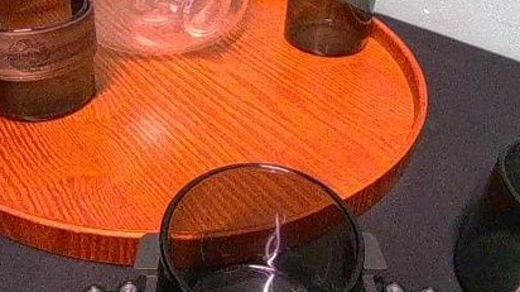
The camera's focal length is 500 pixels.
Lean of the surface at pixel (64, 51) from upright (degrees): 1
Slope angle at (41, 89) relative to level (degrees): 81
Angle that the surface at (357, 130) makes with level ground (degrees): 1
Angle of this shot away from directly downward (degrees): 51
